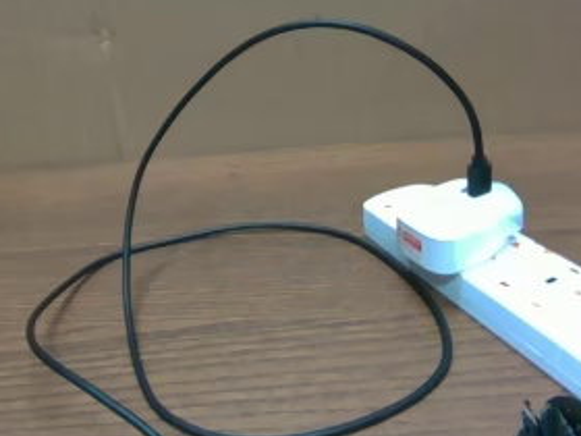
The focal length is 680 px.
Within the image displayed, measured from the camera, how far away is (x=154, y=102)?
612mm

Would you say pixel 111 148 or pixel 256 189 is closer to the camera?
pixel 256 189

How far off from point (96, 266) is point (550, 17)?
1.378ft

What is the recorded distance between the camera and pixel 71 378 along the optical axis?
358mm

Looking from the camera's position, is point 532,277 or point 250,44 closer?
point 532,277

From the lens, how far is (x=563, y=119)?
61.9 cm

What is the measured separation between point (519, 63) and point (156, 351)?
0.40 m

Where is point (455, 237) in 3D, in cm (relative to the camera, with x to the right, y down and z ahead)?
(8.8, 1.0, 38.1)

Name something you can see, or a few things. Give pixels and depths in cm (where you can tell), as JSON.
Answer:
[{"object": "strip", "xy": [559, 306], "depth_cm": 36.4}, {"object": "black cable", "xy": [127, 252]}]

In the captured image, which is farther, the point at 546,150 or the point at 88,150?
the point at 88,150

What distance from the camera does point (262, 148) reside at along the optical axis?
633mm

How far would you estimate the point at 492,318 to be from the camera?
1.257 ft

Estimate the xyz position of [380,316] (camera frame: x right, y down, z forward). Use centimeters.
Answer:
(5.1, 5.7, 40.8)

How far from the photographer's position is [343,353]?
38.1cm

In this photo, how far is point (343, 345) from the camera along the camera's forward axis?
1.271 ft

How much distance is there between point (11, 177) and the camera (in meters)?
0.62

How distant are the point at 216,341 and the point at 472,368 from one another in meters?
0.14

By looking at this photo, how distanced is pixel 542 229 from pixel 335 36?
235mm
